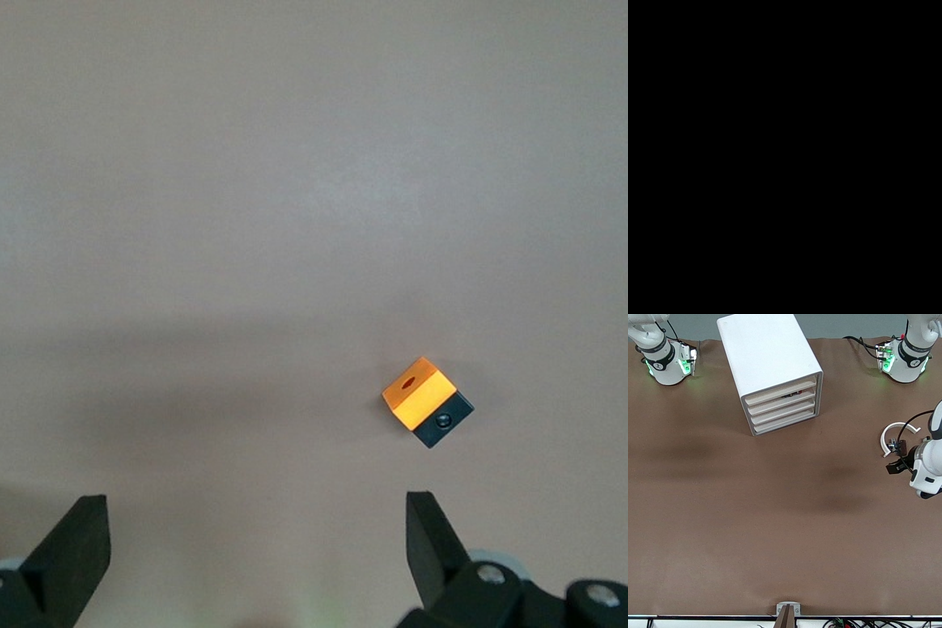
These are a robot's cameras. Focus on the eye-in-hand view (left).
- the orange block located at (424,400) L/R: right
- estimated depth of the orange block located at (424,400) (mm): 570
